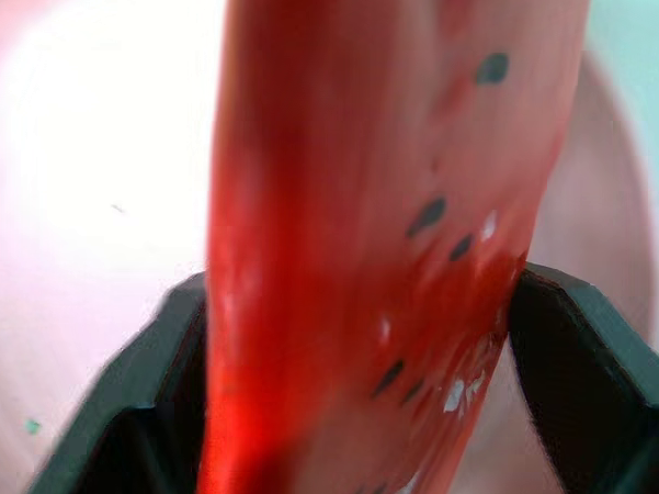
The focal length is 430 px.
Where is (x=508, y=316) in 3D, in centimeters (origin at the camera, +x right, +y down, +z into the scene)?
(3.5, 1.4, 8.4)

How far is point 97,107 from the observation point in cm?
12.9

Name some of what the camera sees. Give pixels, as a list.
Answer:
- slice [387,256]

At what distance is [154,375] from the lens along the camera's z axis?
0.063 m

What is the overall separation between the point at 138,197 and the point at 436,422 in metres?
0.099

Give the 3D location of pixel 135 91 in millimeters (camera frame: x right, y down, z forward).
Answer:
(-59, -47, 129)

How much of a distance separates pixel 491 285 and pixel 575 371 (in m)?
0.019

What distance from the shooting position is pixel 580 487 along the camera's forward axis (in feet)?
0.229

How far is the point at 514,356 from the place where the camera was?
83mm

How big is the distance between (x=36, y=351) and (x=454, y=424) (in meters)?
0.112

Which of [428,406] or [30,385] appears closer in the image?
[428,406]

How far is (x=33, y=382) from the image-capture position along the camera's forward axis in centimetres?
11.9

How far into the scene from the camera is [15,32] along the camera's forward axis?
0.128 meters

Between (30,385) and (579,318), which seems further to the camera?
(30,385)

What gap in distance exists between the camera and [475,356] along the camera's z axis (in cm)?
8.3

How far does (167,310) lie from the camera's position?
0.073m

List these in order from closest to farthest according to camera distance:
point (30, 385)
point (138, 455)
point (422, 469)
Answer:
point (138, 455)
point (422, 469)
point (30, 385)
